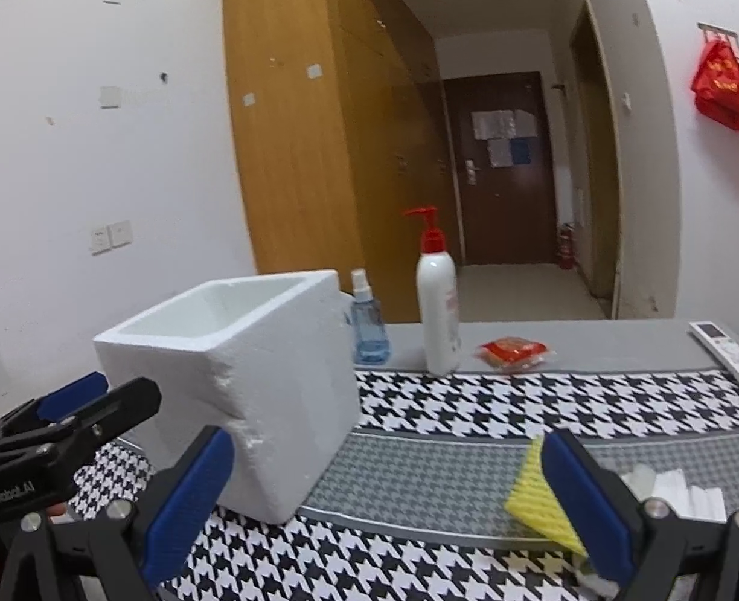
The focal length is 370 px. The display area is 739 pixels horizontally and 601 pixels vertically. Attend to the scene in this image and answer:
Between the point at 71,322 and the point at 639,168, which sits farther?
the point at 639,168

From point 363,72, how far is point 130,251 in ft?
4.349

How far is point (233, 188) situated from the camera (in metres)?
1.624

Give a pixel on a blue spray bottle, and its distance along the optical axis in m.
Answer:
(368,323), 0.492 m

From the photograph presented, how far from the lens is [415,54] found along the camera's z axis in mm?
2493

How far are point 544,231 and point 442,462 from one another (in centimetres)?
374.8

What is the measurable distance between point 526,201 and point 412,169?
1800mm

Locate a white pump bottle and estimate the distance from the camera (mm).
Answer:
(438,317), 415 mm

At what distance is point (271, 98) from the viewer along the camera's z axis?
57.49 inches

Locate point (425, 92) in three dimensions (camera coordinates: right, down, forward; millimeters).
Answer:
(455, -1766, 2757)

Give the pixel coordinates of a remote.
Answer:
(730, 353)

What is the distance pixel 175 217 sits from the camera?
1316 mm

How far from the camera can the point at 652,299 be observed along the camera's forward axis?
4.136 ft

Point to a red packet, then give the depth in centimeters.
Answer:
(516, 353), 41.3 centimeters

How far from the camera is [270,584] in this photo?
195 millimetres

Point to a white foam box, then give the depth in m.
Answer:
(241, 371), 0.220 m

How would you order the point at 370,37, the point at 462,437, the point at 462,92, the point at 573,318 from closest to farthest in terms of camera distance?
the point at 462,437, the point at 370,37, the point at 573,318, the point at 462,92

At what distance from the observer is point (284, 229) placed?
1.660 m

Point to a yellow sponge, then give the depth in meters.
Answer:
(537,498), 0.177 meters

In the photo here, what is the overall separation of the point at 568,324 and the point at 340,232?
118.9 cm

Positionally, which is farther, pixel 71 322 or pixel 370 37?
pixel 370 37

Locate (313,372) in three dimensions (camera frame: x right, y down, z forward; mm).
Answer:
(-46, 59, 299)

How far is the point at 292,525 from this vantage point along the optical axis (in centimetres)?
25.0
